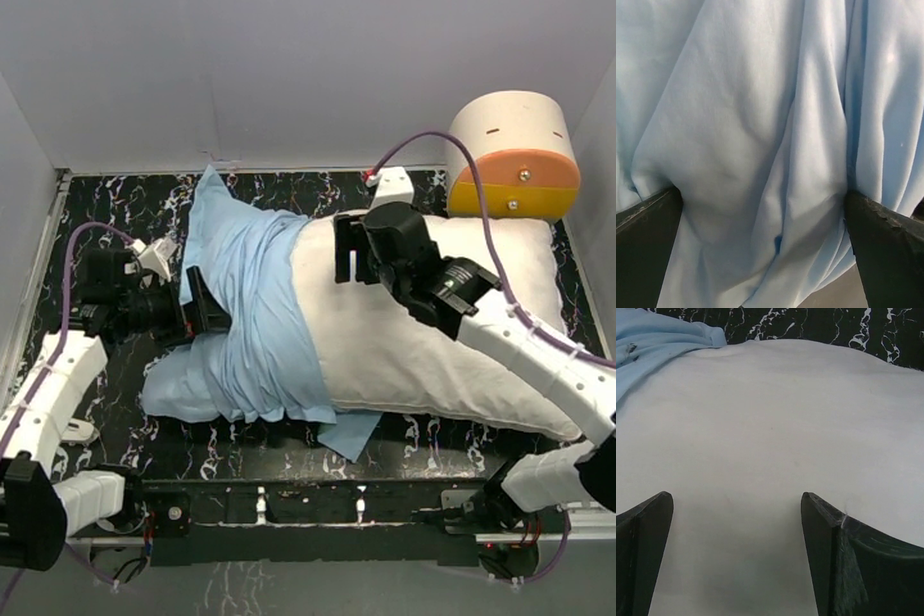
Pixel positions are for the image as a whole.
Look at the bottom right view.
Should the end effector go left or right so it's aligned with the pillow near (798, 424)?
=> right
